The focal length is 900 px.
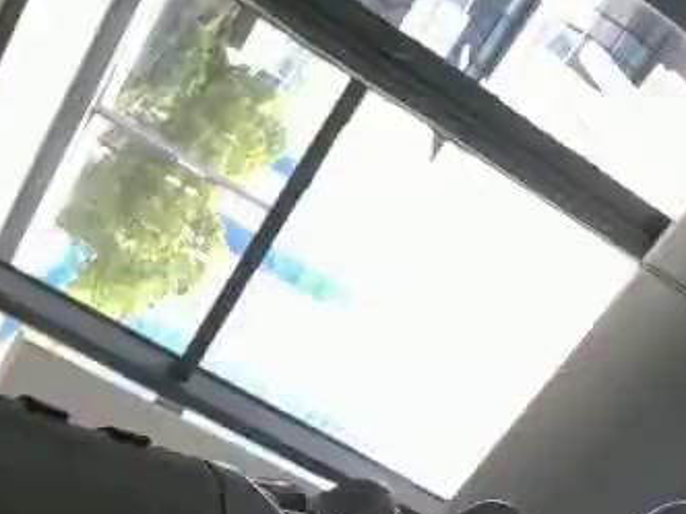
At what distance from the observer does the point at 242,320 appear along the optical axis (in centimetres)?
269.7

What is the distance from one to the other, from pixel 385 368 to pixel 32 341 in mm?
991

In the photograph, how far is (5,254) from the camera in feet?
8.894

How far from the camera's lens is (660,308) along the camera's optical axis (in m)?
2.284

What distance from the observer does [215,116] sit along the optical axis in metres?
2.551

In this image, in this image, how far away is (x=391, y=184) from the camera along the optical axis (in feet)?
8.327

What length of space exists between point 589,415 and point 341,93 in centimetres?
112.3

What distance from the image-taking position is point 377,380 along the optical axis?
270.3 cm

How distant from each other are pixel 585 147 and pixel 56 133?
4.802ft

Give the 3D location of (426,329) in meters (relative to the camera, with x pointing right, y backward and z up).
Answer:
(0.254, -2.639, -0.215)

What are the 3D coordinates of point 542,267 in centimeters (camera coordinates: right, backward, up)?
(58.2, -254.6, -3.0)

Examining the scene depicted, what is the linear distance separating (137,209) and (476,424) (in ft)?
3.831

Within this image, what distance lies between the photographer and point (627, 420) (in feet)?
7.808

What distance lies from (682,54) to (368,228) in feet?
3.384

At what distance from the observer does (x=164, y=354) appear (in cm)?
270.9

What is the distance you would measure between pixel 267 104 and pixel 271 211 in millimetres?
294

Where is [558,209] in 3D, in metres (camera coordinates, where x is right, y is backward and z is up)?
(0.609, -2.461, 0.134)

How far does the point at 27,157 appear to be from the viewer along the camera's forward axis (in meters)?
2.620
